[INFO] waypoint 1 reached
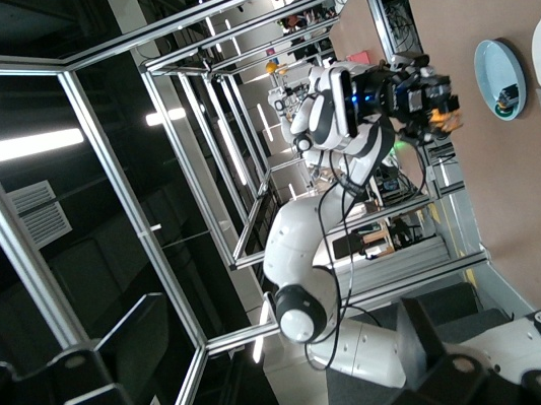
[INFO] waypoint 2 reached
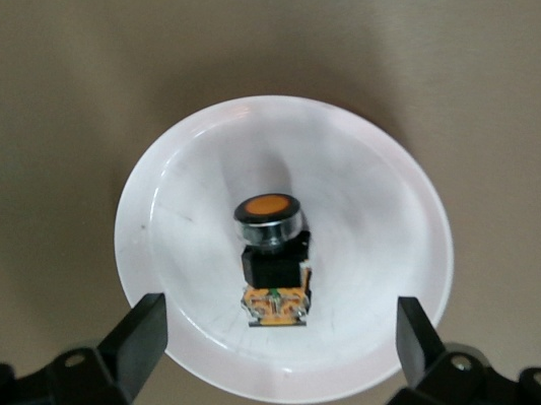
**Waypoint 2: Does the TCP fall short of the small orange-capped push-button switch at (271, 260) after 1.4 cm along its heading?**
Yes.

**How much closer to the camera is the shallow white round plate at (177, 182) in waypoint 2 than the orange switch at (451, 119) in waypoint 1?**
30.8 cm.

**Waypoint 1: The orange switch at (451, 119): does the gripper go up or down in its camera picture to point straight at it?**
Up.

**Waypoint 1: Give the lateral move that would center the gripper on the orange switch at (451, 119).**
20.1 cm to the right.

